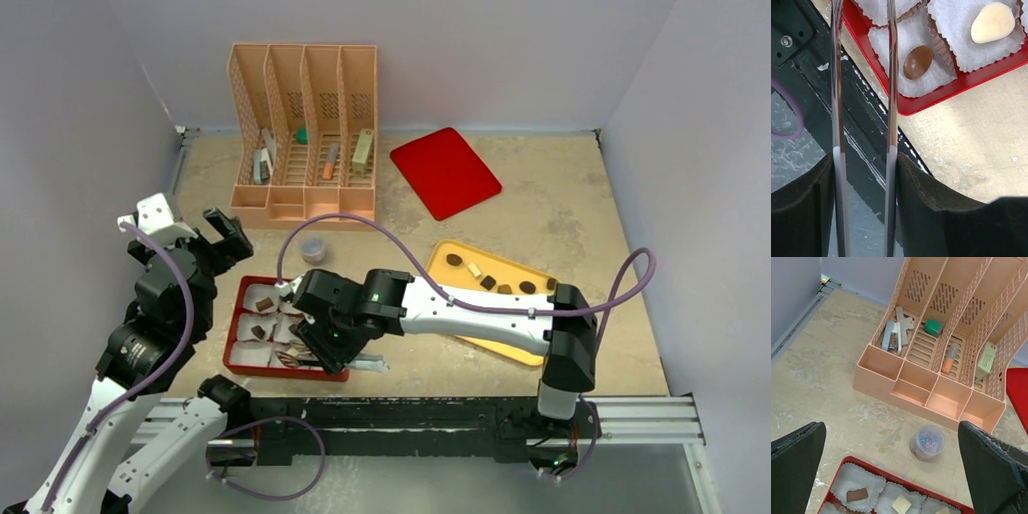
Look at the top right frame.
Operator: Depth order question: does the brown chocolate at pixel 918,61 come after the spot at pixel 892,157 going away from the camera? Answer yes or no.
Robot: Yes.
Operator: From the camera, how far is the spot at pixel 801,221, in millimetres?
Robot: The camera is separated from the spot at pixel 801,221 by 62 mm.
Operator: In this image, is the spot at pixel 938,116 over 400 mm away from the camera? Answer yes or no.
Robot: No.
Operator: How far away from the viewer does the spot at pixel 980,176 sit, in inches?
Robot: The spot at pixel 980,176 sits 12.2 in from the camera.
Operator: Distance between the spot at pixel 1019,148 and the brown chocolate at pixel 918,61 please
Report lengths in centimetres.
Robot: Measured in 3D, the distance from the spot at pixel 1019,148 to the brown chocolate at pixel 918,61 is 15.6 cm.
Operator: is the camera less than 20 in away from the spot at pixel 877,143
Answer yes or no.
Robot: Yes.
